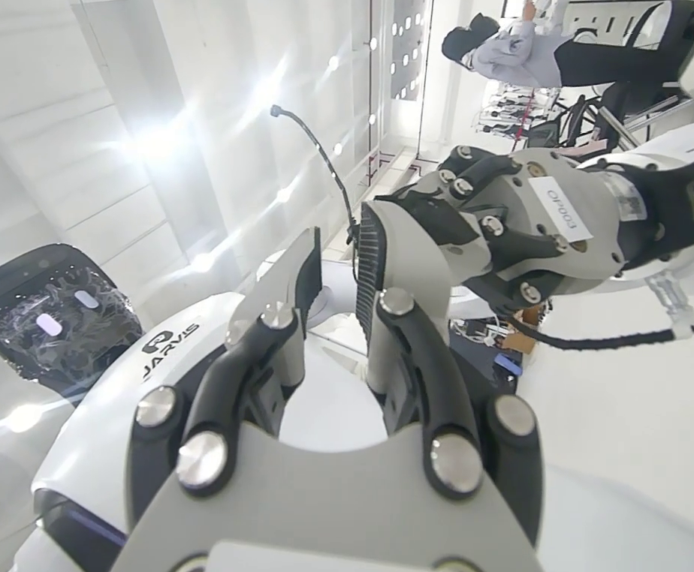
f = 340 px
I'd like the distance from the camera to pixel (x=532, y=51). Around 175 centimeters.
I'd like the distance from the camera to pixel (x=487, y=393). Around 8 centimeters.
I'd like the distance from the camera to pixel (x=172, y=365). Around 35 centimeters.
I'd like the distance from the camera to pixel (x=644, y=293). Around 219 centimeters.
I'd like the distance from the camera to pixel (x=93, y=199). Around 351 centimeters.
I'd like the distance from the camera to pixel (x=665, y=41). Around 176 centimeters.
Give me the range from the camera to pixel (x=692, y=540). Around 31 centimeters.
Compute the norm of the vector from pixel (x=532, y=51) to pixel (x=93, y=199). Around 431 centimeters.
